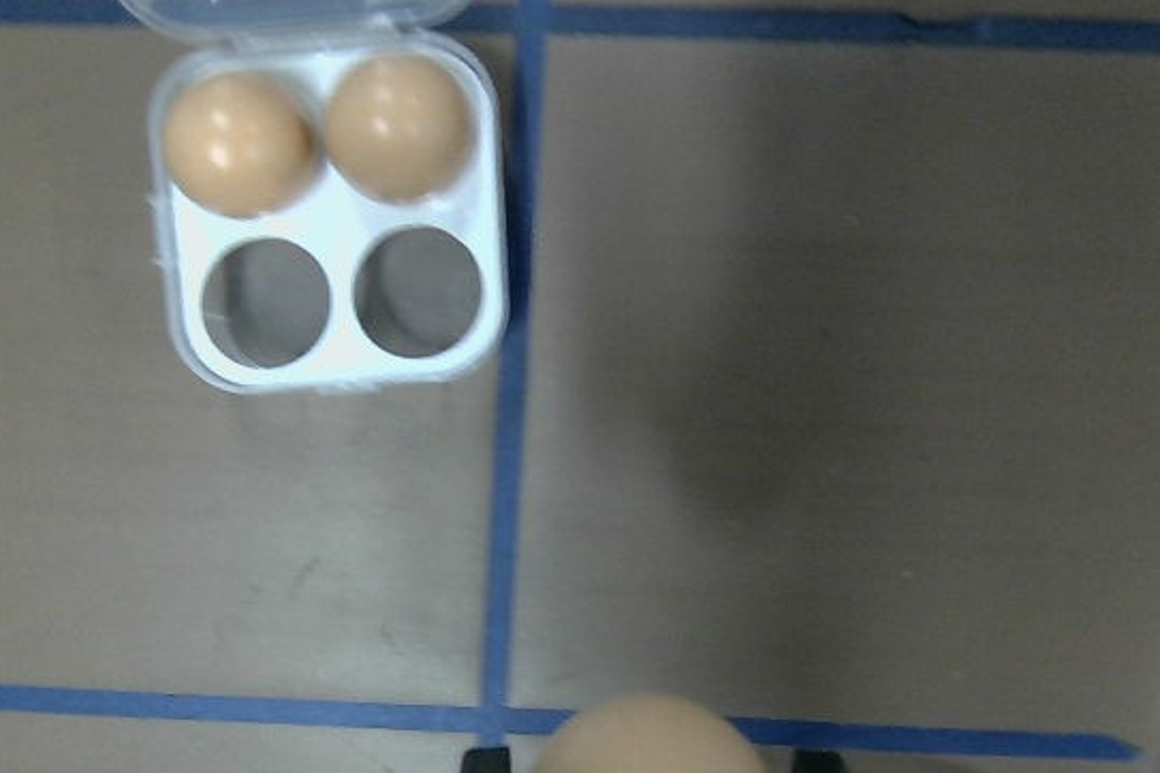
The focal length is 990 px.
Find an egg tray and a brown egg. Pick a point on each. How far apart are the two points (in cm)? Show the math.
Egg tray: pixel (400, 295), depth ≈ 32.0 cm
Brown egg: pixel (400, 114), depth ≈ 26.5 cm
Difference across the image ≈ 3.9 cm
Depth difference = 32.0 - 26.5 = 5.5 cm
Distance = √(difference across the image² + depth difference²) = √(3.9² + 5.5²) = 6.7 cm
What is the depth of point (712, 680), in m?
0.35
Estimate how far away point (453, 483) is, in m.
0.34
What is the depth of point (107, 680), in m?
0.35
